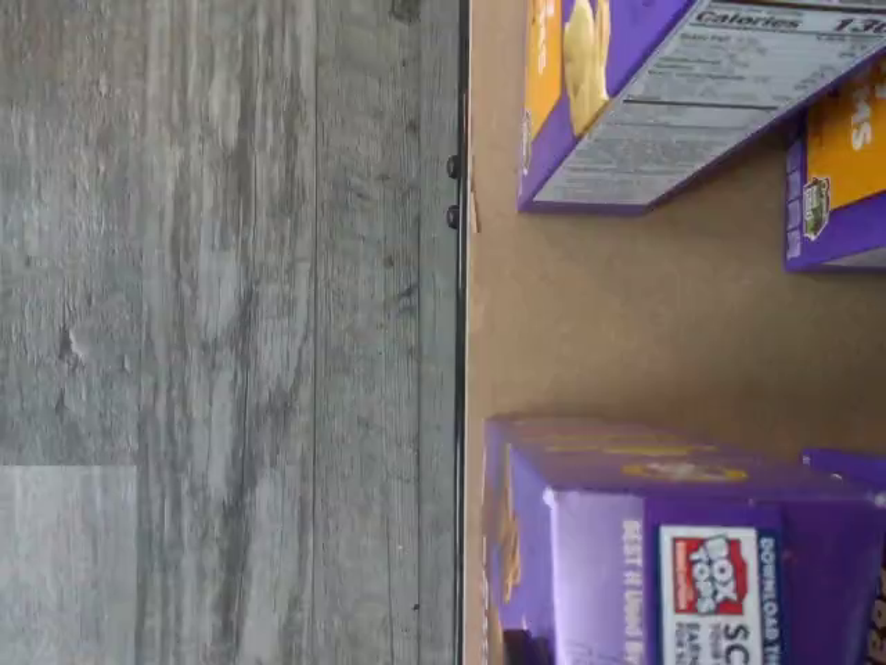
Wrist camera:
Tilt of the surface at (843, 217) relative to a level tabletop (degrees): 87 deg
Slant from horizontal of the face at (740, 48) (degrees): 89 deg
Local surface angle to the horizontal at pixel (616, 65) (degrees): 87 deg
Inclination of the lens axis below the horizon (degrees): 87 deg
